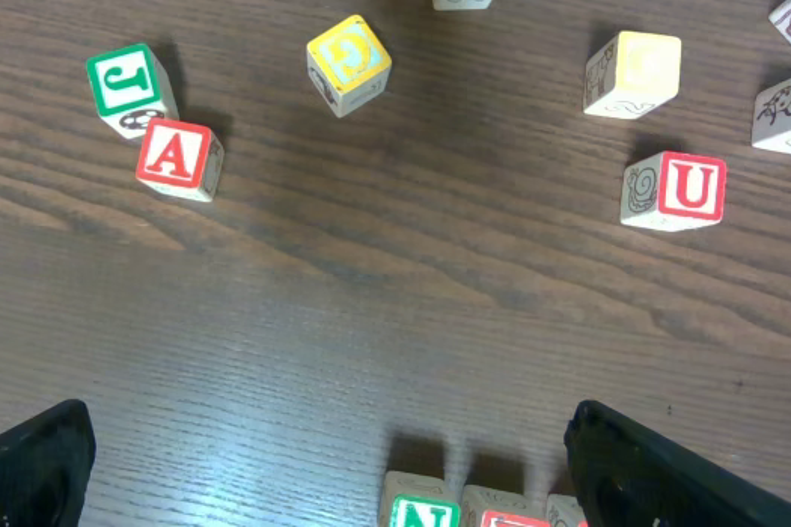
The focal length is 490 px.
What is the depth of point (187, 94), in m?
0.257
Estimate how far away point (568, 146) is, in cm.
25.4
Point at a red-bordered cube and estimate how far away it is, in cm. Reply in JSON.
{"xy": [180, 160], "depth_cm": 22.2}
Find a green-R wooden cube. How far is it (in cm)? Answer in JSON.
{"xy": [130, 82], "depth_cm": 22.6}
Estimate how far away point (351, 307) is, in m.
0.247
